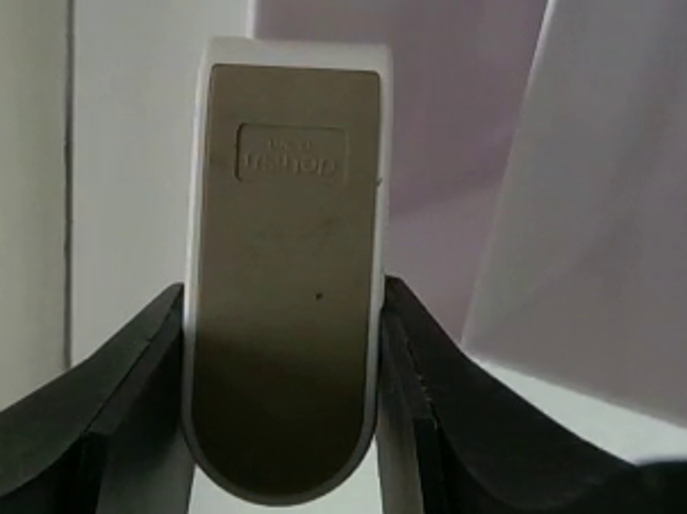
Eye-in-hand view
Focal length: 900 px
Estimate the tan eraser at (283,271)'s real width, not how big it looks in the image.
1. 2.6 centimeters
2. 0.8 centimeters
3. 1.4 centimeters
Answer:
1. 2.6 centimeters
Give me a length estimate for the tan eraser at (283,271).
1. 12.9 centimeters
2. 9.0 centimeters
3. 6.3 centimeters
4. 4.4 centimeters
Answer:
3. 6.3 centimeters
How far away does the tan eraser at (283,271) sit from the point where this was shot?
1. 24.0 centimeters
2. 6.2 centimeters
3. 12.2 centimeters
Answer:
3. 12.2 centimeters
